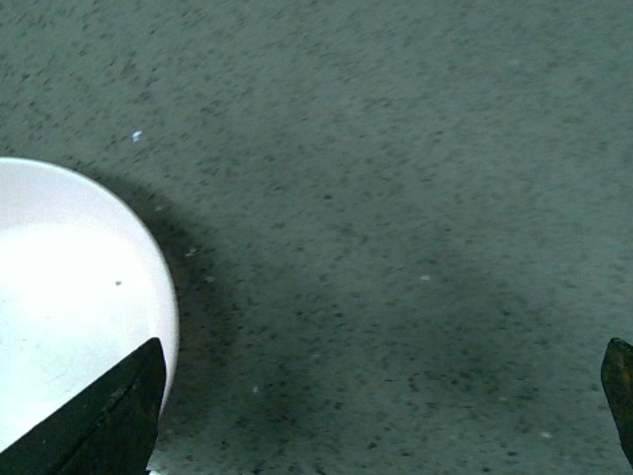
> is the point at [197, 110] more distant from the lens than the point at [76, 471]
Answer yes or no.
yes
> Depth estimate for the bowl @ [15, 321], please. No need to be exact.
That's 0.21m.
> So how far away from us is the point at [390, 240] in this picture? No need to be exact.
It's 0.24m away.
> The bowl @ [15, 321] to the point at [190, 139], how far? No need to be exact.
About 0.10m.
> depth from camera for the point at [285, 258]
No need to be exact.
0.23m, roughly.
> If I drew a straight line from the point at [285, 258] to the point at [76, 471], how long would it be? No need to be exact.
Best guess: 0.16m.
